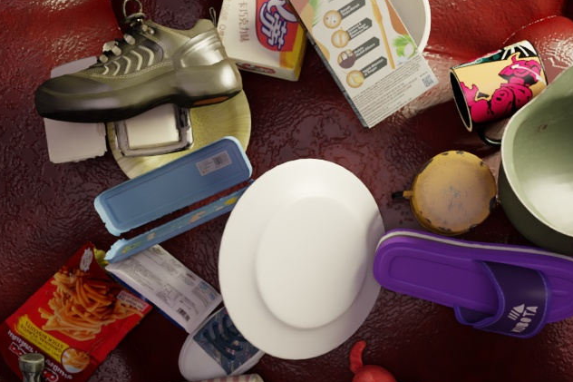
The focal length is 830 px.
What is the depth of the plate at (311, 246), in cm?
99.6
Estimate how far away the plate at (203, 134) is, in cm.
107.1
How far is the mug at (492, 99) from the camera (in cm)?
102.5
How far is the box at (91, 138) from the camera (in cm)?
103.5
